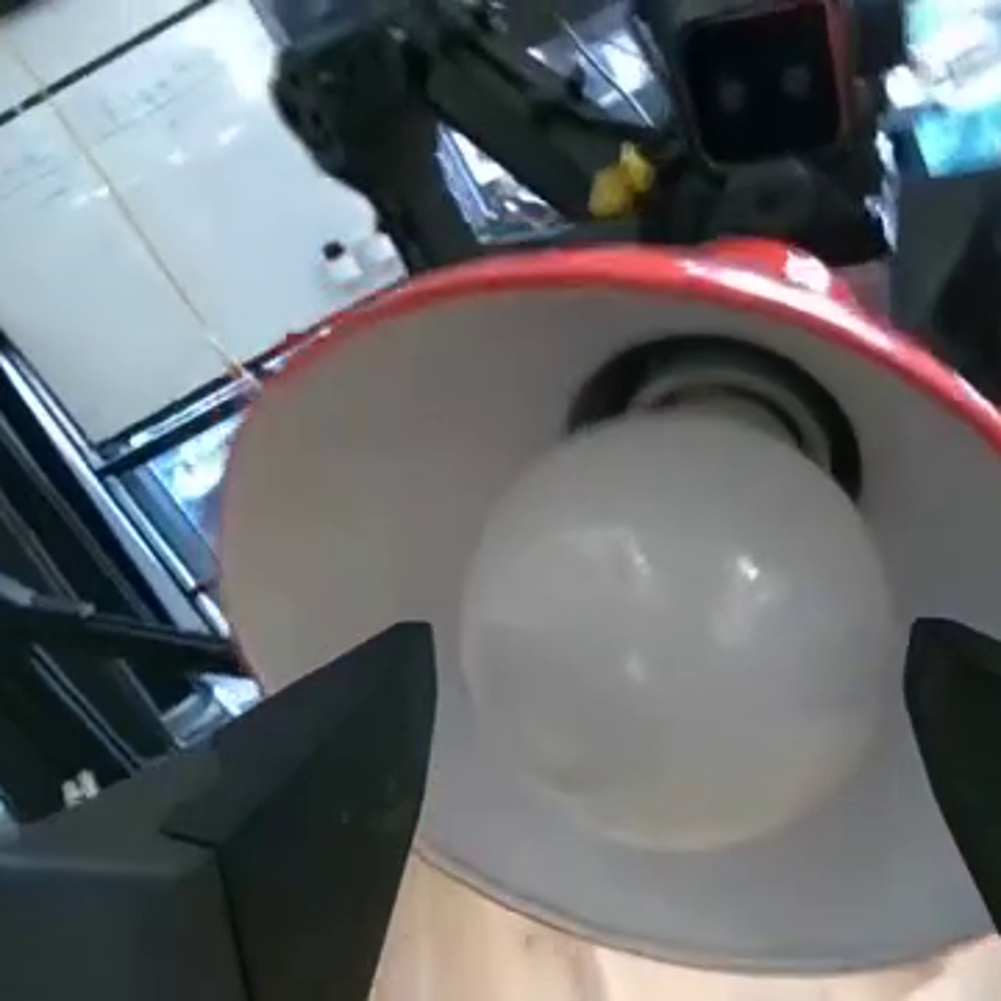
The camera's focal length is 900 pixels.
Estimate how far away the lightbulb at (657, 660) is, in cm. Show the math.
Actual size ≈ 5.3 cm
Edges: (560, 790), (806, 461)
Size in pixels = √((806 - 560)² + (790 - 461)²) = 411 px
Depth = focal length · actual size / size in pixels = 900 · 5.3 / 411 = 11.6 cm
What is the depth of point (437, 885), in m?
0.51
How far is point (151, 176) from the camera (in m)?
2.43
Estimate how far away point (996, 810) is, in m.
0.09
